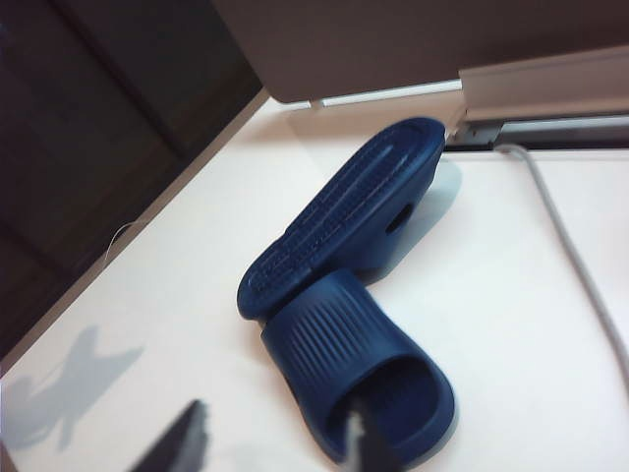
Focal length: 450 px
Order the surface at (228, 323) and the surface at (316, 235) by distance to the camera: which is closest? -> The surface at (316, 235)
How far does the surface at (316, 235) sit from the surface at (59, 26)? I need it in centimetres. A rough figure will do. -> About 265 centimetres
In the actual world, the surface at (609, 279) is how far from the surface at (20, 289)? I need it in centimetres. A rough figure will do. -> About 281 centimetres
